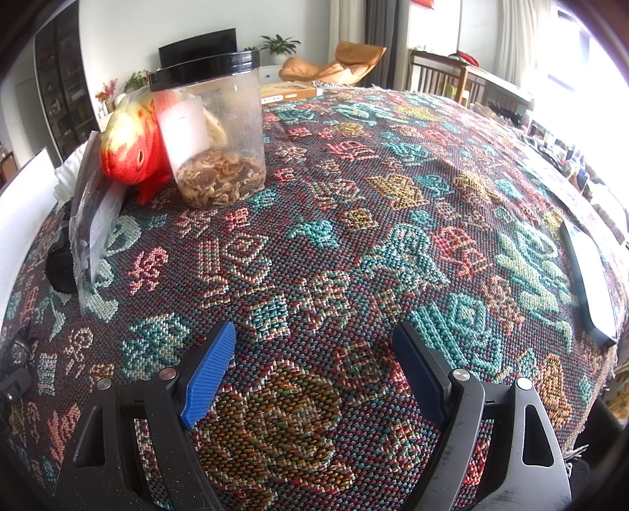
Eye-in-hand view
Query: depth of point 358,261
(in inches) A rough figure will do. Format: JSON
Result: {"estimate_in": 6}
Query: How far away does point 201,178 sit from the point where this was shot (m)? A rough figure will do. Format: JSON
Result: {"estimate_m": 0.18}
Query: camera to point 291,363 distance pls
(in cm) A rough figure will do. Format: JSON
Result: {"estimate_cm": 11}
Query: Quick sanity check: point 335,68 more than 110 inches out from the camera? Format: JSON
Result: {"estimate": false}
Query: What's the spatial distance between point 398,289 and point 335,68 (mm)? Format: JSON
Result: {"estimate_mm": 1933}
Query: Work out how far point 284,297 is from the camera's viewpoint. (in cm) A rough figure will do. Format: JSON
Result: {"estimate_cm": 14}
